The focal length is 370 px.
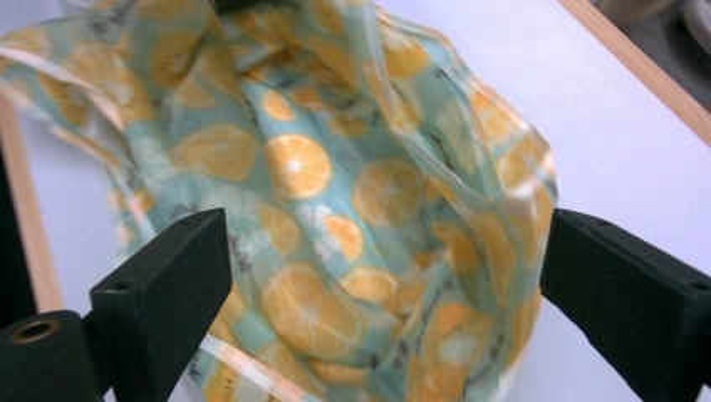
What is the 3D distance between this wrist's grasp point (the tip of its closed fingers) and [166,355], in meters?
0.07

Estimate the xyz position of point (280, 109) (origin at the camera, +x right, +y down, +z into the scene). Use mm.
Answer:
(-54, -68, 269)

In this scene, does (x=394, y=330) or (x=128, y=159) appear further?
(x=128, y=159)

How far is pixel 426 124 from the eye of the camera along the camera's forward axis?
20.4cm

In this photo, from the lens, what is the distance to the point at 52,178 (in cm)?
22.1

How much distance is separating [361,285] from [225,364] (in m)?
0.09

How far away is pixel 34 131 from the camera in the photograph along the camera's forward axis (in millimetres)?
233

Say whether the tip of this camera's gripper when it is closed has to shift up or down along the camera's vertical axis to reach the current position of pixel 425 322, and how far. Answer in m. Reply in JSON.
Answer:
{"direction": "down", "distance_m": 0.048}

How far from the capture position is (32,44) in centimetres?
19.1

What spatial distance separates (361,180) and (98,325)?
0.639 feet

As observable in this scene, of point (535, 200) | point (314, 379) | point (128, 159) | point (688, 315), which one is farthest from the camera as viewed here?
point (128, 159)

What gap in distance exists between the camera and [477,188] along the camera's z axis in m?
0.17

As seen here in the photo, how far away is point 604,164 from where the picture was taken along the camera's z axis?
297 millimetres

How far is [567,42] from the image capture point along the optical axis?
36.2 centimetres

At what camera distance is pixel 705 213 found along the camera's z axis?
11.45 inches

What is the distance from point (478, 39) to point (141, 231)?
0.33 m

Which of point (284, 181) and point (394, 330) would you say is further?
point (284, 181)

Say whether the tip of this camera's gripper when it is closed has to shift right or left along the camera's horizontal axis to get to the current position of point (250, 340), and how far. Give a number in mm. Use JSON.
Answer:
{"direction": "left", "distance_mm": 53}

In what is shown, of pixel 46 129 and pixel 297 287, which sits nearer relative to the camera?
pixel 297 287

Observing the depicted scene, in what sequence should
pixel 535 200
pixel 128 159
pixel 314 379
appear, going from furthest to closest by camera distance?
pixel 128 159
pixel 535 200
pixel 314 379

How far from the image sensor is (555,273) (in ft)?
0.31

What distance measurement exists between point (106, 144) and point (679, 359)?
0.27 m

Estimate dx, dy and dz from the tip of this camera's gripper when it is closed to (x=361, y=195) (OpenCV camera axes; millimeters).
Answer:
(-4, -13, 131)

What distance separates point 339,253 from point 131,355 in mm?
168

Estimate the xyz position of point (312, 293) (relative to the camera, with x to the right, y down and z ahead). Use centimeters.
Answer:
(-1.9, 4.3, 16.9)

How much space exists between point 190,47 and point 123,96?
6.0 centimetres

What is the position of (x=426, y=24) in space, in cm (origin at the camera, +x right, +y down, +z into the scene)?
(6.9, -16.8, 34.2)
